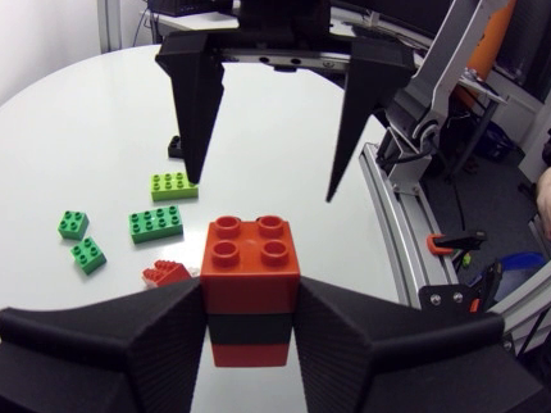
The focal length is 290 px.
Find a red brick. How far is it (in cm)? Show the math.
Location: (251, 257)
Endpoints: (203, 264), (297, 264)
Apparent span = 297 - 203 = 94 px
Physical span: about 3.1 cm
Depth = focal length * physical span / apparent span = 290 * 3.1 / 94 = 9.6 cm
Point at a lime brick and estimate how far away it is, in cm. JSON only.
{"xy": [173, 185], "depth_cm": 37.8}
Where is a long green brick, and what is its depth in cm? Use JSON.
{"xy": [156, 225], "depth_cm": 33.3}
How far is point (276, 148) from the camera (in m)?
0.486
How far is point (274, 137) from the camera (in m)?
0.504
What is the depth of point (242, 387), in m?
0.239
